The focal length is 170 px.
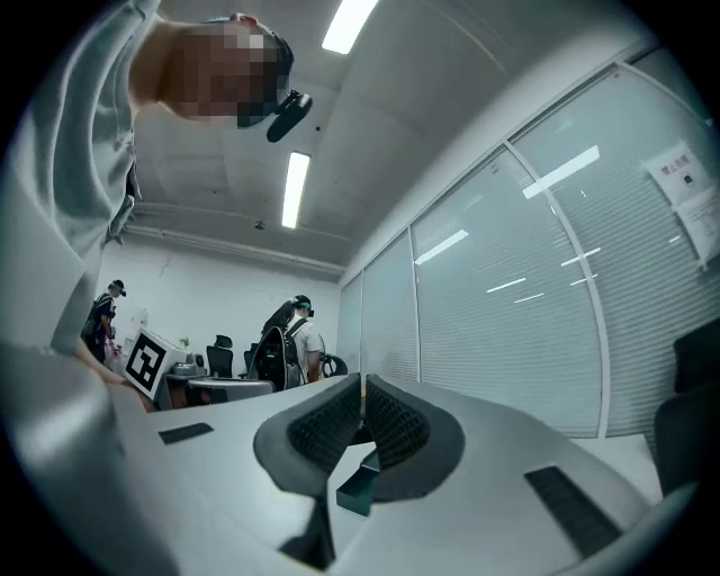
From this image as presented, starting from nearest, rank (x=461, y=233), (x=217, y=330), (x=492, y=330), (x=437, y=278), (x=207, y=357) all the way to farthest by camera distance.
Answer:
(x=492, y=330) < (x=461, y=233) < (x=437, y=278) < (x=207, y=357) < (x=217, y=330)

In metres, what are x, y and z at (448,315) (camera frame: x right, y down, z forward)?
(0.629, 0.180, 1.129)

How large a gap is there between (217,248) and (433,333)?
4.104m

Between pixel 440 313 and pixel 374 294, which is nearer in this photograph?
pixel 440 313

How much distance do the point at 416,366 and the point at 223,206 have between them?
474.5 cm

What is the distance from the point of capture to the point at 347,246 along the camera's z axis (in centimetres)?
386.6

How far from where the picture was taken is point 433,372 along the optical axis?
1128 millimetres

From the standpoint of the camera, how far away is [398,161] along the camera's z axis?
2.209 meters

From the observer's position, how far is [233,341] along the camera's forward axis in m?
2.801

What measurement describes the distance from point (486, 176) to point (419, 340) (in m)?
1.390

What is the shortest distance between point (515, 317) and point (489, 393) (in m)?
0.437

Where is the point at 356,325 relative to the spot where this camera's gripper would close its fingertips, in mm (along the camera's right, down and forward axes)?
(-60, 502, 2527)

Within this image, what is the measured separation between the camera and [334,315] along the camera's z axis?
3662 mm

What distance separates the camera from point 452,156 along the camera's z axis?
1.236 m

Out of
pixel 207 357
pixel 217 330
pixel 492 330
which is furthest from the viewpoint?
pixel 217 330

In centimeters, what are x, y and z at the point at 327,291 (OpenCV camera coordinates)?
(-73.4, 3.4, 381.0)

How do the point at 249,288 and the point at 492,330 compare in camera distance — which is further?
the point at 249,288

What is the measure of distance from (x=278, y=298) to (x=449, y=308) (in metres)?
3.283

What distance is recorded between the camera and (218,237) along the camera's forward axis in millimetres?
3172

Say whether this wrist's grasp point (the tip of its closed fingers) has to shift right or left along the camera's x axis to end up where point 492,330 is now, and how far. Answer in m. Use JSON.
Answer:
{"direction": "right", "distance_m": 0.757}

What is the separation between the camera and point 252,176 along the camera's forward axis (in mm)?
2471

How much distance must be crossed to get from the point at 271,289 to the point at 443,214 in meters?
3.418

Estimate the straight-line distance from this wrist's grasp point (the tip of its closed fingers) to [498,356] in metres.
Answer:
1.034

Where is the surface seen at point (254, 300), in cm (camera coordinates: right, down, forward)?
(-219.8, 21.9, 321.2)

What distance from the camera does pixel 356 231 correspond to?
11.475 feet

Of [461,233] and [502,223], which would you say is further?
[461,233]

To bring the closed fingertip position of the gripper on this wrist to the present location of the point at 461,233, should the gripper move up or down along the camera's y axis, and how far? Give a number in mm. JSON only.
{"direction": "up", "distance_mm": 478}
